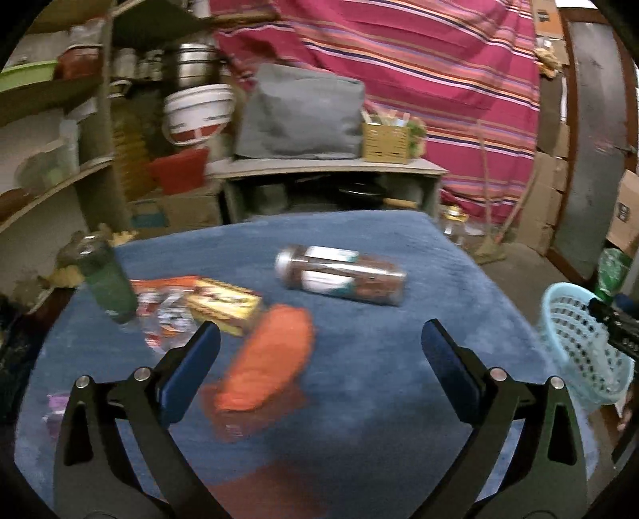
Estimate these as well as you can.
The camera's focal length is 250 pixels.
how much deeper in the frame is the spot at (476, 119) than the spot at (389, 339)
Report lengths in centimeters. 77.6 centimeters
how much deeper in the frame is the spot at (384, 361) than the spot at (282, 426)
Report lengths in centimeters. 5.3 centimeters
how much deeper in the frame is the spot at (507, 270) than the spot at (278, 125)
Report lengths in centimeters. 34.8 centimeters
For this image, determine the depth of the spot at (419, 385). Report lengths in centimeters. 18.8 centimeters
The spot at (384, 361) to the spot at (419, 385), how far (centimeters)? 4.3 centimeters
